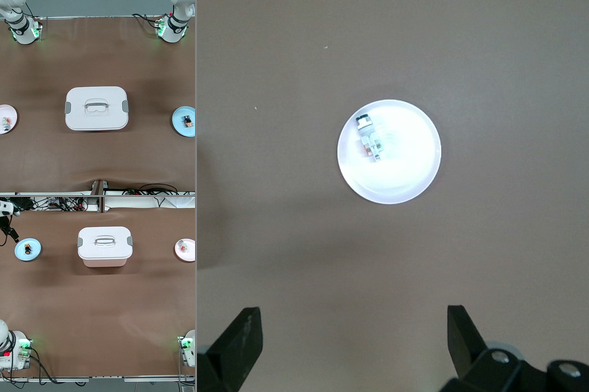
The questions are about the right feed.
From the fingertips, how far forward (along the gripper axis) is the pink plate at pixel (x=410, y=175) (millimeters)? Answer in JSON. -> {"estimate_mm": 425}
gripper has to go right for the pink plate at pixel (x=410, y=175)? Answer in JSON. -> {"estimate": true}
